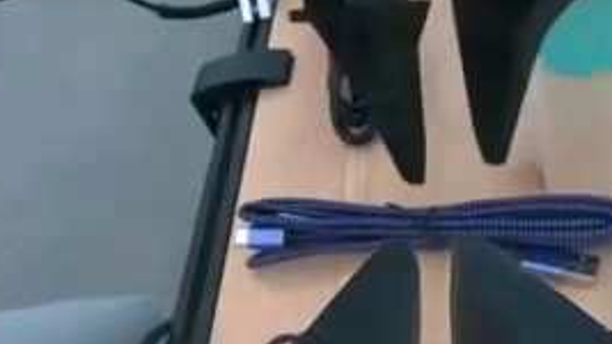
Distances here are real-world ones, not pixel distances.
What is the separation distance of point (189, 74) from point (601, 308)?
1.64 metres

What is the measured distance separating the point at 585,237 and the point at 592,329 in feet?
0.74

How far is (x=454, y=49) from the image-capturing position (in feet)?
1.30

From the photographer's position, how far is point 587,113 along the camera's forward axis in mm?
335

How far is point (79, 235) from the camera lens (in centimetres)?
158.9

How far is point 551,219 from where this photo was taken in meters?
0.30

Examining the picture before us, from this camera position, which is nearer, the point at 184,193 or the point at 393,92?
the point at 393,92

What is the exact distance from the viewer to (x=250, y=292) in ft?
1.11

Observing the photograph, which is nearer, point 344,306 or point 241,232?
point 344,306

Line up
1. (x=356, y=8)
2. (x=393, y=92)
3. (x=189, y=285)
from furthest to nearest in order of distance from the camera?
(x=189, y=285) → (x=393, y=92) → (x=356, y=8)

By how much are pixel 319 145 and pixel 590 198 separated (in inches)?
5.61

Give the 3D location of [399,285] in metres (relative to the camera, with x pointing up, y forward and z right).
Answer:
(-0.013, 0.086, 0.011)

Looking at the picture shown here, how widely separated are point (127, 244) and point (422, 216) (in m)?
1.28

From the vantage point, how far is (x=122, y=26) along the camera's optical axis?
2.11 meters

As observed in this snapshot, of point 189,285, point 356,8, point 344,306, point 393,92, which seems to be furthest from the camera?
point 189,285

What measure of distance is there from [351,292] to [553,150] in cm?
26.6

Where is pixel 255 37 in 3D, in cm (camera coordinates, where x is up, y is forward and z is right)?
(8.4, 46.7, -3.1)

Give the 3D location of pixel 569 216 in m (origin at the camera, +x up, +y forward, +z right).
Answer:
(-0.018, 0.294, 0.106)

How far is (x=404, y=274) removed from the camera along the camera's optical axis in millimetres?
91

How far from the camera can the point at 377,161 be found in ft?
1.19

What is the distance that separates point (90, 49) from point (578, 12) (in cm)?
190.3

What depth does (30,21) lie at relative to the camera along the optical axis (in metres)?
2.32
